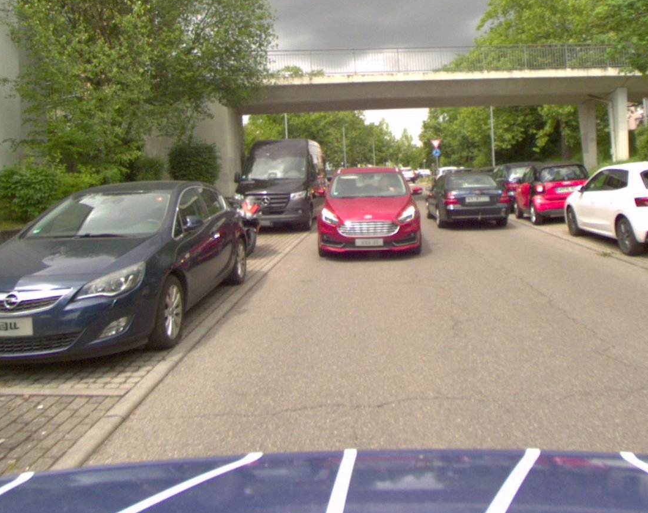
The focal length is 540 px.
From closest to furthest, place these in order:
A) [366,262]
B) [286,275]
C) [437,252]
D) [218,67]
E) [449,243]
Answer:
[286,275] → [366,262] → [437,252] → [449,243] → [218,67]

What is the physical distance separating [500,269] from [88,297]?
21.2ft

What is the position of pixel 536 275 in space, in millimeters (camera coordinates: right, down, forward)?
(3267, 270, 8153)

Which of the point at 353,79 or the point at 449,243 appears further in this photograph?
the point at 353,79

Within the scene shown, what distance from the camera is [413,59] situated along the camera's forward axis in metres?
23.3

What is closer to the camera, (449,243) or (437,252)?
(437,252)

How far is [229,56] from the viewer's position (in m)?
17.7

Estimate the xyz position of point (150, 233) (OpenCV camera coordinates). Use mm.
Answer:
(-2244, -328, 7232)

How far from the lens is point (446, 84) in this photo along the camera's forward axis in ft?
77.5

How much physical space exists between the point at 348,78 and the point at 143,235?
17561 mm

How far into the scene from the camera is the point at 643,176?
8.28m

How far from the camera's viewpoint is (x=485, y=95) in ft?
80.3

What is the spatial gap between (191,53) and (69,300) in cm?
1577

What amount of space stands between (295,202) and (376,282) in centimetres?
612

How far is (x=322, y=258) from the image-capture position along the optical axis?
9.77m

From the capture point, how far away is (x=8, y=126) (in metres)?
14.1

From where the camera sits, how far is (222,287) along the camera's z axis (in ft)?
22.0

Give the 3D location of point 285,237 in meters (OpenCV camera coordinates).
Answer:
(-0.93, -0.53, 13.98)

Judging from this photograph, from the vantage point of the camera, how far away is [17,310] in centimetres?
421

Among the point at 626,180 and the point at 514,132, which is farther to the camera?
the point at 514,132

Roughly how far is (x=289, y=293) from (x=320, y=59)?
18201 millimetres

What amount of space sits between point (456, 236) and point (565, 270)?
454cm

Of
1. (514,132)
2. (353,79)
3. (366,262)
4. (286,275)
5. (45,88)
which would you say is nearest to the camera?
(286,275)
